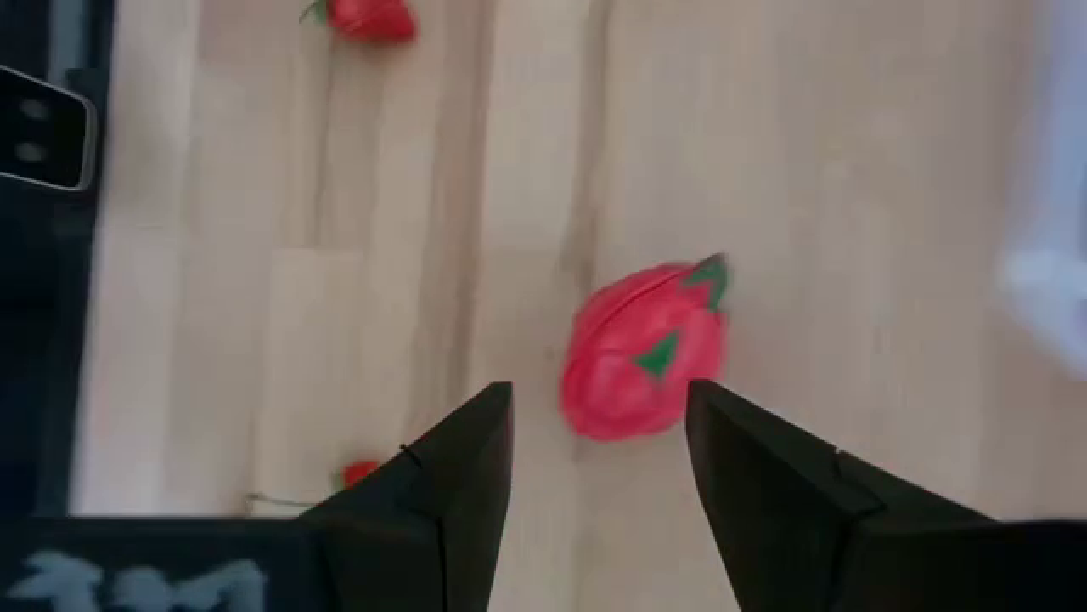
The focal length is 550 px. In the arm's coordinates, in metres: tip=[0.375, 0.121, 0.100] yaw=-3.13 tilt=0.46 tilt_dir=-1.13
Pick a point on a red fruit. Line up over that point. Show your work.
Red fruit: pixel (647, 342)
Spot straight below the gripper: (621, 383)
Gap right in the picture ≈ 0.008 m
Gap up in the picture ≈ 0.013 m
Picture right, in the arm's axes = (cos(yaw), sin(yaw)) = (cos(-3.13), sin(-3.13)) = (-1.000, -0.012)
Picture up, in the arm's axes = (-sin(yaw), cos(yaw)) = (0.012, -1.000)
Move = gap right × picture right + gap up × picture up = 0.008 × (-1.000, -0.012) + 0.013 × (0.012, -1.000) = (-0.008, -0.013) m
Target = tip + move = (0.375, 0.121) + (-0.008, -0.013) = (0.367, 0.108) m
Length of the move = √((-0.008)² + (-0.013)²) = 0.015 m
Lined up to begin with (within 0.02 m)? 0.015 < 0.02, so yes
